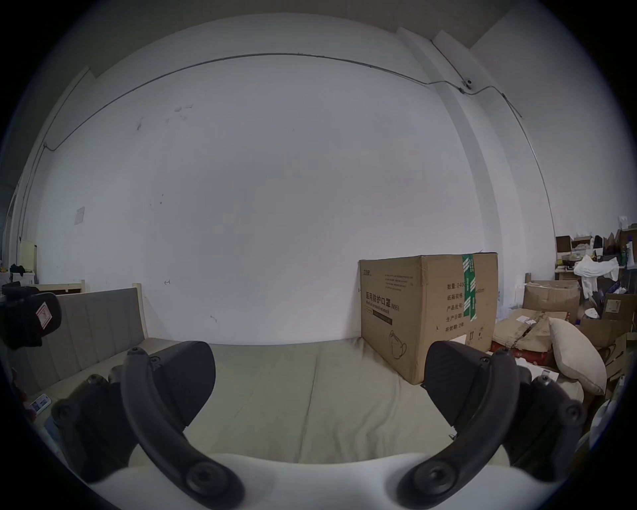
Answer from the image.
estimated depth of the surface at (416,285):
60.1 centimeters
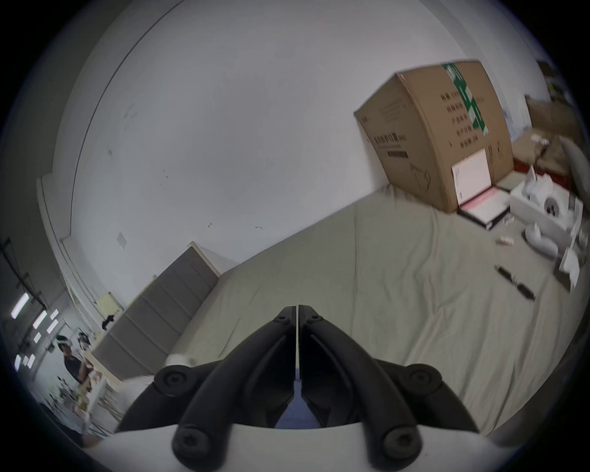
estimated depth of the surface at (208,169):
107.1 centimeters
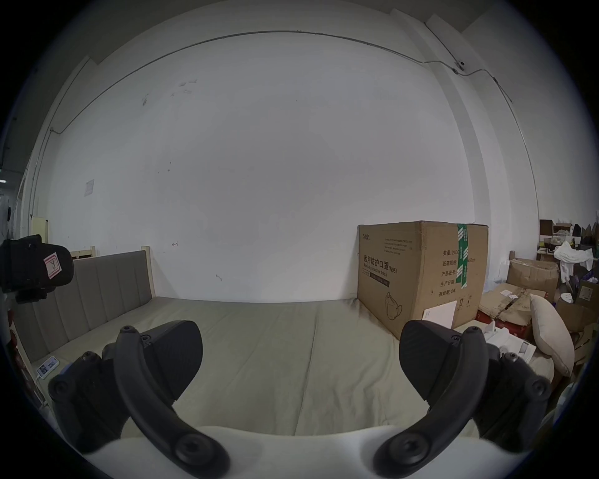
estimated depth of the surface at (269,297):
111.2 centimeters
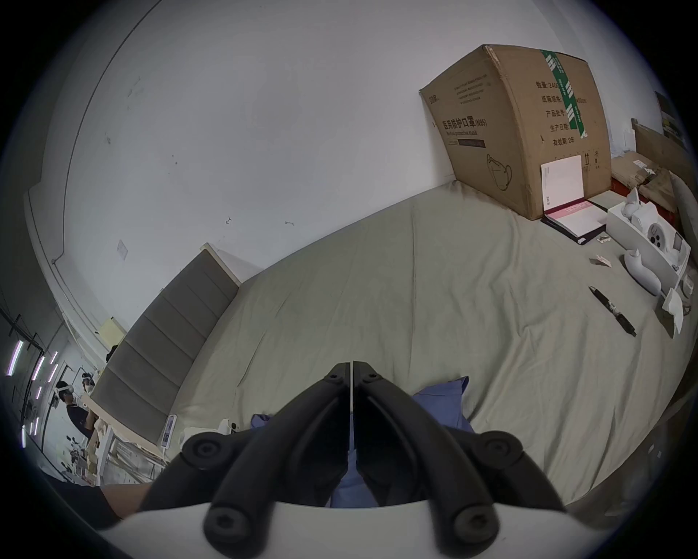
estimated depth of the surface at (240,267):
130.1 centimeters
